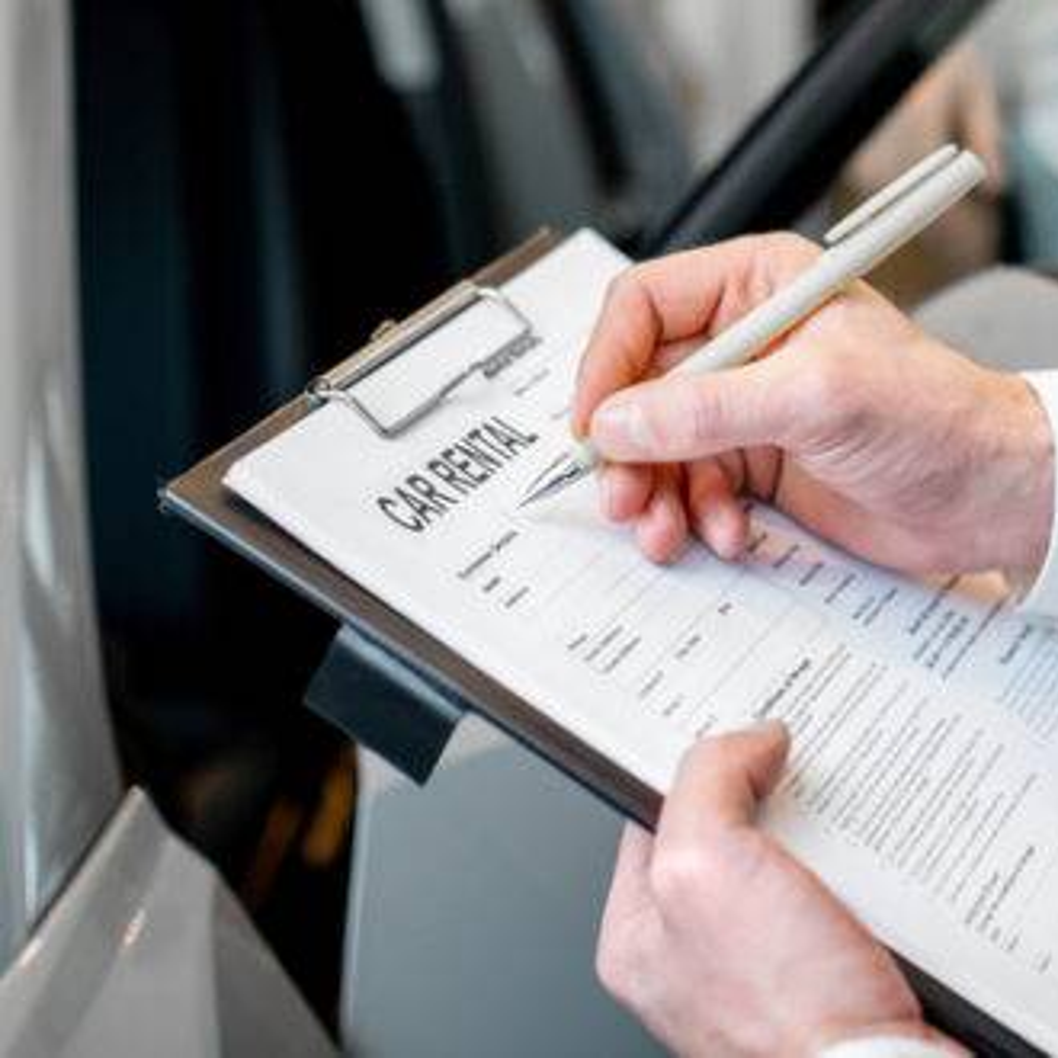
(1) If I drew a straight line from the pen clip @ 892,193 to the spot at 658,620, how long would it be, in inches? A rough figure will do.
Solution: Around 5 inches, point to point.
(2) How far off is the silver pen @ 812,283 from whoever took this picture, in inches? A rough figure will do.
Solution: 26 inches, roughly.
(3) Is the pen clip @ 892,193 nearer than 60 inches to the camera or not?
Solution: yes
